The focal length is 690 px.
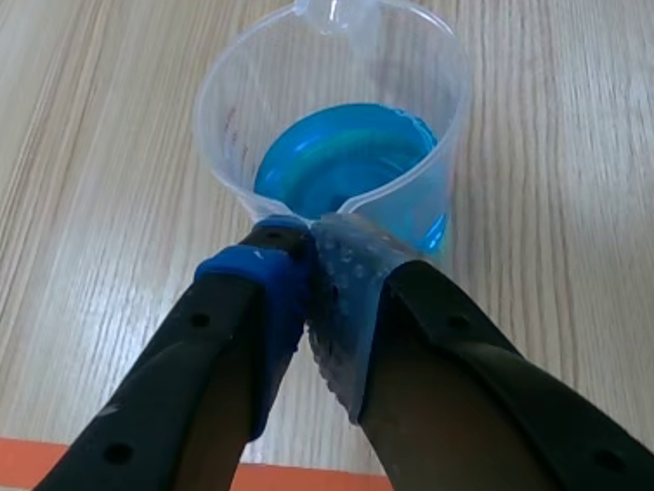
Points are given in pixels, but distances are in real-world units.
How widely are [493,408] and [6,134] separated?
0.374 meters

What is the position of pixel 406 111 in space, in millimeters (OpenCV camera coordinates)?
(31, -53, 279)

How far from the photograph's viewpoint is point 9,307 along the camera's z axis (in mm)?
313

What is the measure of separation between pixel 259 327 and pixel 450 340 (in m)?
0.026

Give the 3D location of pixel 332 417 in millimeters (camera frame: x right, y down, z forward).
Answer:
(2, 66, 261)

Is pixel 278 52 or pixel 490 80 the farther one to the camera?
pixel 490 80

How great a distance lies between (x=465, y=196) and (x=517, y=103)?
55mm

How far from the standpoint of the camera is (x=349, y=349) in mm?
103

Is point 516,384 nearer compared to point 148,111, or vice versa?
point 516,384

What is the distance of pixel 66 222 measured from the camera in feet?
1.093

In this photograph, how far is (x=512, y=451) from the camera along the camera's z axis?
6.6 centimetres

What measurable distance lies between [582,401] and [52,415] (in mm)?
260

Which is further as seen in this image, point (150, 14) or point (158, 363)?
point (150, 14)

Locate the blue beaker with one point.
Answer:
[353,155]

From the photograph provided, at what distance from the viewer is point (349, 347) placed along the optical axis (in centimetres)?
10.3

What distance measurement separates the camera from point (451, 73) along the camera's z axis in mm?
236

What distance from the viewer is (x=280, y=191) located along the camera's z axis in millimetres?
286

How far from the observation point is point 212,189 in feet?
1.075
